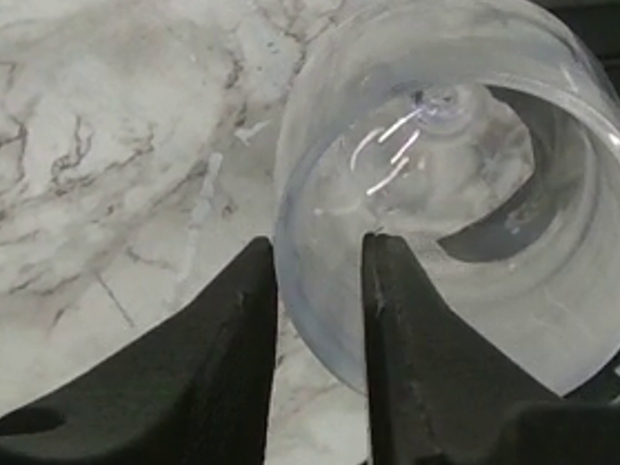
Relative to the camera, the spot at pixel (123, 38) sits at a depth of 39.5 cm.
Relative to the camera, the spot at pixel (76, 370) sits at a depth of 39.6 cm.
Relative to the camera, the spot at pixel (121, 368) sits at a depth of 9.2 cm.
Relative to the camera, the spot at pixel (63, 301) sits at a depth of 39.2 cm.
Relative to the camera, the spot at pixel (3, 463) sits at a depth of 4.1 cm.
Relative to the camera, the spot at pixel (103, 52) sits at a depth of 39.2 cm.
